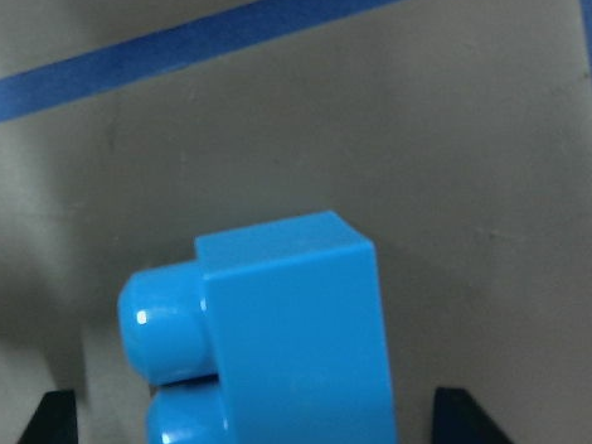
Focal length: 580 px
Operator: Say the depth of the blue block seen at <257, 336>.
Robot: 12.8 centimeters
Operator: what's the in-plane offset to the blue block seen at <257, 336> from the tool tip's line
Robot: 0.2 centimeters to the left, 2.8 centimeters up
